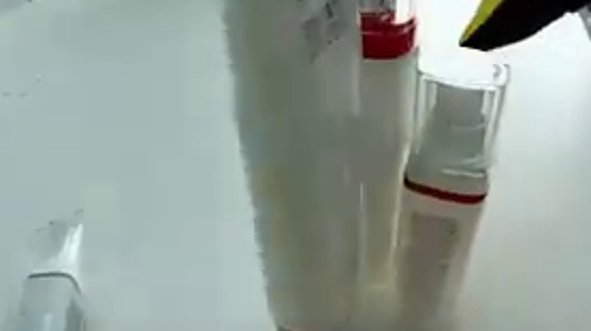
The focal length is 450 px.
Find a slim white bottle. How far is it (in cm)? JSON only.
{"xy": [457, 105], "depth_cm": 12.4}
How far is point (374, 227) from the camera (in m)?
0.18
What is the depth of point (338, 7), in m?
0.10
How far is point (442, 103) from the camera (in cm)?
12.5
